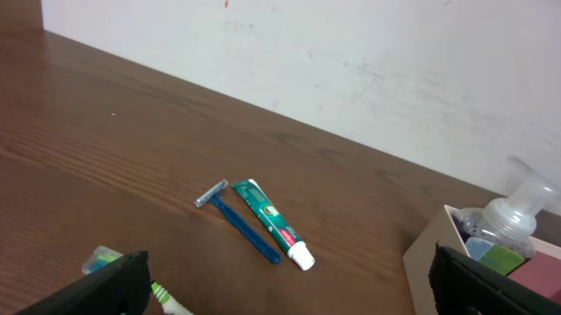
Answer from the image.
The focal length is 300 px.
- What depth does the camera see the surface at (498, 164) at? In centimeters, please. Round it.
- It's about 61 cm away.
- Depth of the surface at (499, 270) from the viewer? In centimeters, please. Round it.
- Maybe 29 cm.
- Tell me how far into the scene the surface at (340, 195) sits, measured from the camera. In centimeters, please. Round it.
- 44 cm or so.
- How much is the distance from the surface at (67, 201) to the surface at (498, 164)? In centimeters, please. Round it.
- Approximately 75 cm.
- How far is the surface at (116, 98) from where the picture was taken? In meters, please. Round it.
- It's about 0.48 m away.
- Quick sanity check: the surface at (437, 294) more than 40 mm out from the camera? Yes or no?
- Yes
